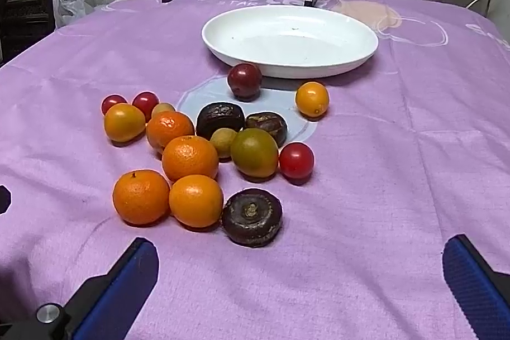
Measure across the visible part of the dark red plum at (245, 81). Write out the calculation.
Real span: about 3.9 cm
Edges: (226, 78), (261, 84)
Apparent span = sqrt((261 - 226)^2 + (84 - 78)^2) = 36 px
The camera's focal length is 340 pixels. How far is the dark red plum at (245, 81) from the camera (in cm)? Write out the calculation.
Depth = focal length * real span / apparent span = 340 * 3.9 / 36 = 36.8 cm
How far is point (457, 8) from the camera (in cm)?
78.0
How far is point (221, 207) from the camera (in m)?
0.230
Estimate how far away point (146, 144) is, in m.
0.306
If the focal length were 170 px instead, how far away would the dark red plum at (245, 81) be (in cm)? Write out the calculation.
Depth = focal length * real span / apparent span = 170 * 3.9 / 36 = 18.4 cm
